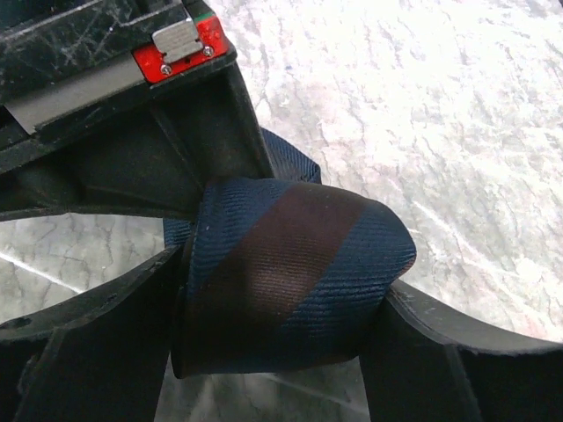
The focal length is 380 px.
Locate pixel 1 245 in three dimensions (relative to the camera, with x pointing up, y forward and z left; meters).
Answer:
(-0.015, 0.159, 0.119)

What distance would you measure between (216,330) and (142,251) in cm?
7.6

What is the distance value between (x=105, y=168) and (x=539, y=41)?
0.253 m

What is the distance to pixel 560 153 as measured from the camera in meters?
0.192

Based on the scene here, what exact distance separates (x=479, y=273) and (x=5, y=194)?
0.174 metres

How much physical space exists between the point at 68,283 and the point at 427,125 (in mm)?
183

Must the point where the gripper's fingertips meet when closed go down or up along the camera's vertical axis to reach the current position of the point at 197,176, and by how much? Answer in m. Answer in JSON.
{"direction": "up", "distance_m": 0.029}

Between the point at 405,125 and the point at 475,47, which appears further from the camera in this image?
the point at 475,47

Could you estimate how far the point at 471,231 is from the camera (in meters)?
0.171

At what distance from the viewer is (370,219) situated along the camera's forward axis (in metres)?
0.115

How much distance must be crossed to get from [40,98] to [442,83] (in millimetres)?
196

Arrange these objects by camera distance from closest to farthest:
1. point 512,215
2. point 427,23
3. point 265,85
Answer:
1. point 512,215
2. point 265,85
3. point 427,23

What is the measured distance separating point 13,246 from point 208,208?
0.108m

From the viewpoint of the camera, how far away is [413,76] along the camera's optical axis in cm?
21.0

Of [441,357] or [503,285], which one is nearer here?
[441,357]

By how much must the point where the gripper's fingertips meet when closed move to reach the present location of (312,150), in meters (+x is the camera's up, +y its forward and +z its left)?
(0.048, 0.037, -0.021)

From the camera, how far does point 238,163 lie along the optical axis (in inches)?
4.81

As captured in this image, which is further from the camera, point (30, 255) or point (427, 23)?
point (427, 23)

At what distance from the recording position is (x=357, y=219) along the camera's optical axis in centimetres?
11.3

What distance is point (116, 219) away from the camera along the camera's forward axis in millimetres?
167

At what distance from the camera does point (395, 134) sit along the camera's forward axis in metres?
0.192

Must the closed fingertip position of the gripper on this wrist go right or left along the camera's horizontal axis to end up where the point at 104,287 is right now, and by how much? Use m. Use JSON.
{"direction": "left", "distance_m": 0.040}

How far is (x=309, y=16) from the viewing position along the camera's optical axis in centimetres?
22.7

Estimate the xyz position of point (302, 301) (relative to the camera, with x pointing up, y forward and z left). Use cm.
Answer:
(-2.4, 10.1, -0.6)

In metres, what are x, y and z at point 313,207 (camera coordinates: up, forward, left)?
(0.001, 0.111, -0.009)

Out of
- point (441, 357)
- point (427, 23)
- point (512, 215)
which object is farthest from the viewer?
point (427, 23)

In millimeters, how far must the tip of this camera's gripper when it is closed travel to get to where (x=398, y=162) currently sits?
84
